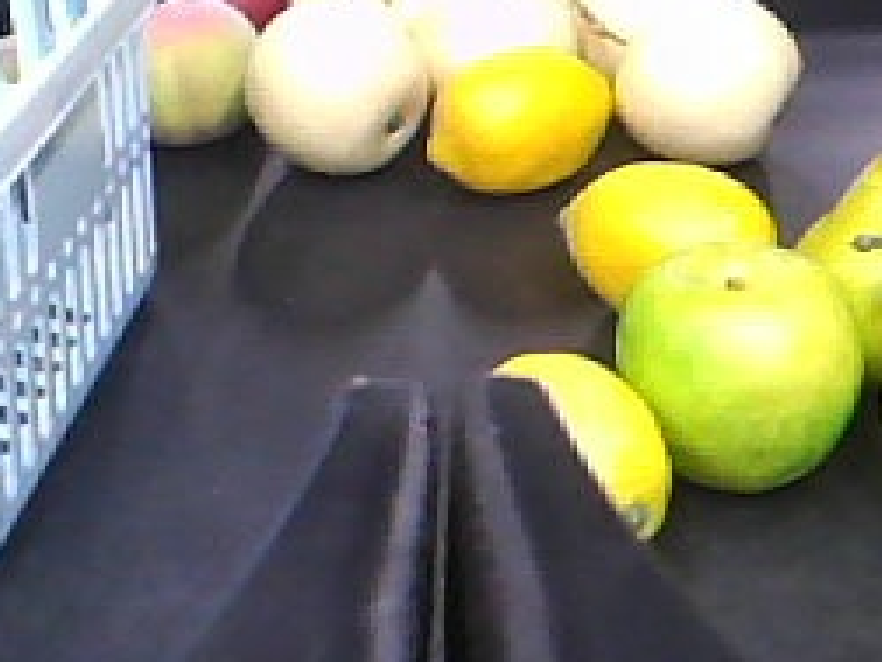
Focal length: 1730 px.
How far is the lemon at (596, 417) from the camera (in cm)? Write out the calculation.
Actual size ≈ 6.1 cm
Endpoints: (542, 355), (666, 498)
Size in pixels = √((666 − 542)² + (498 − 355)²) = 189 px
Distance from the camera = focal length × actual size ÷ size in pixels = 1730 × 6.1 ÷ 189 = 55.8 cm
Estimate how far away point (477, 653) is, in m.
0.10
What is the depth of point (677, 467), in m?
0.56
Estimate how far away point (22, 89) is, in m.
0.54
